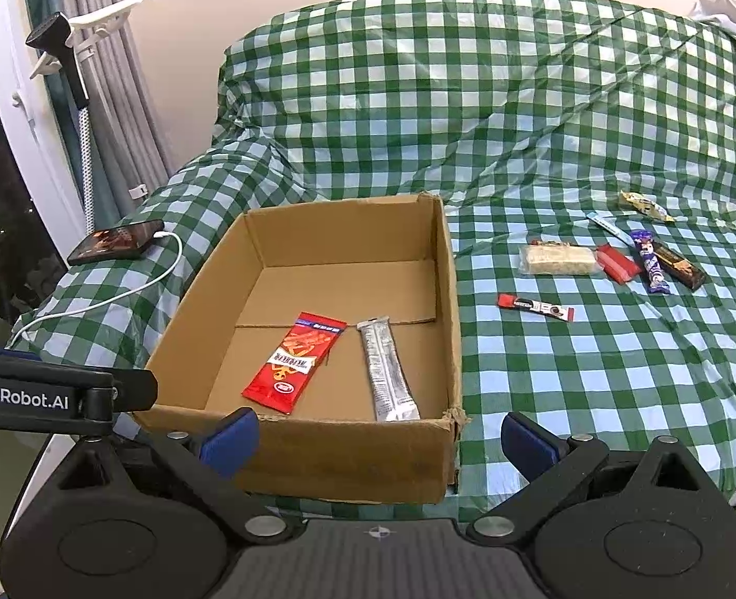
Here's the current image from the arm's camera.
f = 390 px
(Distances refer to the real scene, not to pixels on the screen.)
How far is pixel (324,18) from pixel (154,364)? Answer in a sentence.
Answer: The vector from pixel (324,18) to pixel (154,364) has a length of 71.2 cm.
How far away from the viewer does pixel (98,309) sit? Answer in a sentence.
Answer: Relative to the camera, pixel (98,309) sits at a depth of 37.0 cm.
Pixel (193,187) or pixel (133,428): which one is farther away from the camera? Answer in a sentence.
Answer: Of pixel (193,187) and pixel (133,428), the camera is farther from pixel (193,187).
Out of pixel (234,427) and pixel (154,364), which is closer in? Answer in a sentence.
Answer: Of pixel (234,427) and pixel (154,364), nearest the camera position is pixel (234,427).
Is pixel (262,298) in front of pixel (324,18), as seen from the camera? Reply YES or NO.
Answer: YES
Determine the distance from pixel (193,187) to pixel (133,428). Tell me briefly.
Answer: Pixel (193,187) and pixel (133,428) are 39.7 cm apart.
